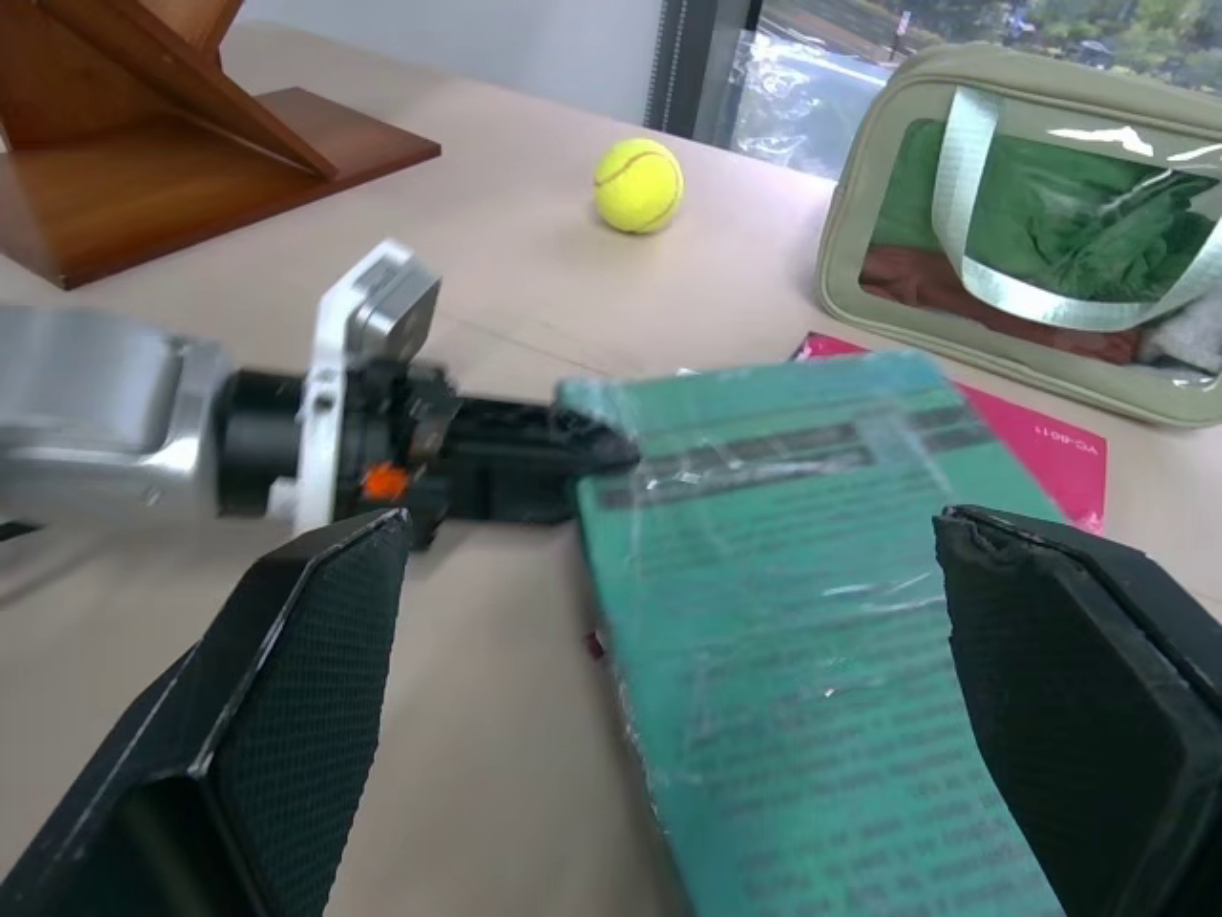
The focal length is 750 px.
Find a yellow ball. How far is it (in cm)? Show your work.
Position in the image: (638, 176)
Opposite edges: (638, 140), (638, 232)
Size in the image = 232 − 140 = 92 px
True size ≈ 5.8 cm
Distance = focal length × true size ÷ size in the image = 750 × 5.8 ÷ 92 = 47.3 cm
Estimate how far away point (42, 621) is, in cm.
24.7
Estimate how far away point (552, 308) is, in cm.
43.8
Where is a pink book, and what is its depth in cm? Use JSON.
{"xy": [1062, 453], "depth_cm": 35.7}
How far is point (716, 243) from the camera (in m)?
0.53
